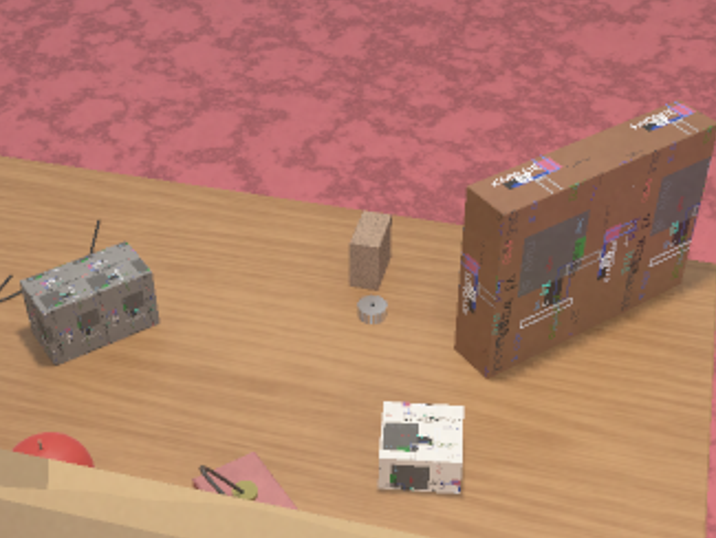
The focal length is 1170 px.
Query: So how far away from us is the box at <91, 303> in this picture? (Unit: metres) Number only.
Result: 1.22
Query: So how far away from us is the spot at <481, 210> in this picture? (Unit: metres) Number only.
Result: 1.12
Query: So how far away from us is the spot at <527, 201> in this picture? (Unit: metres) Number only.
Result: 1.10
